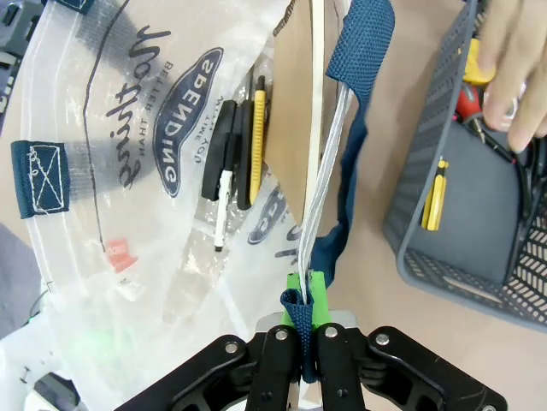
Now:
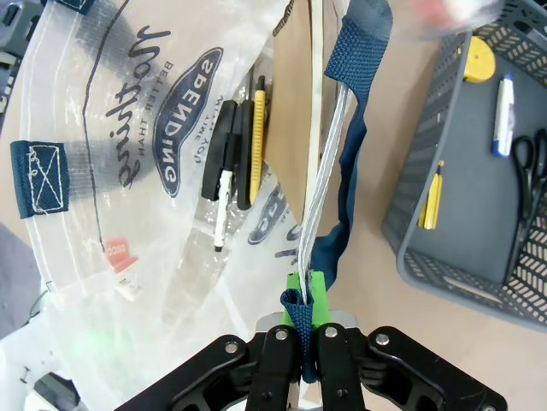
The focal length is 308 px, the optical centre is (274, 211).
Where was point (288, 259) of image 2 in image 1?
[288, 259]
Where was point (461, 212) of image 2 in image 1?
[461, 212]
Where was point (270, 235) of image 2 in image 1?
[270, 234]
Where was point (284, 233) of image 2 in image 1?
[284, 233]
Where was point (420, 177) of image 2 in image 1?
[420, 177]
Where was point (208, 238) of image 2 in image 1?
[208, 238]
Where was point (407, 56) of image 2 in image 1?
[407, 57]
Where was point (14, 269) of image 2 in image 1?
[15, 269]
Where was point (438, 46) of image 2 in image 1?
[438, 46]
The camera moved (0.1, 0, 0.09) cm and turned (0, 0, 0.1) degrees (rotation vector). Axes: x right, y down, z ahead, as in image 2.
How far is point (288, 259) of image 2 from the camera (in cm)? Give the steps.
Same point in image 1: (288, 259)
Lens distortion: small
With the camera's turn undone = (288, 259) rotated by (0, 0, -0.1) degrees = (288, 259)
Disparity in x = 288 - 288 = 0 px, too small to triangulate
Depth by eye ≈ 36.4 cm
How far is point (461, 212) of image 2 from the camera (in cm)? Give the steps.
Same point in image 1: (461, 212)
Lens distortion: too large to triangulate
Depth by eye ≈ 34.1 cm
